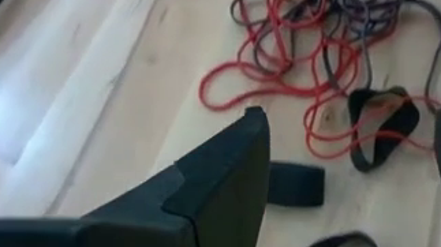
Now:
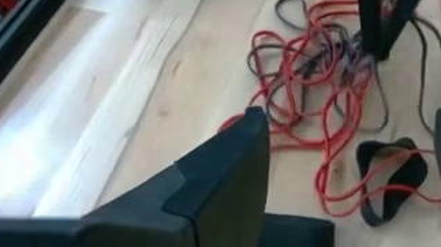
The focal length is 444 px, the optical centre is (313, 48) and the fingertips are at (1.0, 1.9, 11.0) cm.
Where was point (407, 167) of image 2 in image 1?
[399, 115]
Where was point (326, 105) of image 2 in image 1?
[315, 51]
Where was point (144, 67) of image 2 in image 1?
[129, 14]
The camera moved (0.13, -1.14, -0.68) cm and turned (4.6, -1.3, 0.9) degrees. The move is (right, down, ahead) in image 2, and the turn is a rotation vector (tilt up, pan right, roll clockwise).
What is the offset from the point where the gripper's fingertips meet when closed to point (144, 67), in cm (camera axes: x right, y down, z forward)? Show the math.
In image 1: (129, 14)
Lens distortion: small, but the point shifts too little to triangulate reliably
Depth by eye ≈ 33.0 cm
Right of the camera = (x − centre x) × depth ÷ focal length = (144 − 313) × 33.0 ÷ 444 = -12.6 cm
Down from the camera = (y − centre y) × depth ÷ focal length = (67 − 48) × 33.0 ÷ 444 = 1.4 cm
Offset = (right, down, depth) − fingertips = (-12.6, 1.4, 33.0) − (1.0, 1.9, 11.0) = (-13.6, -0.5, 22.0) cm
Between the fingers? no
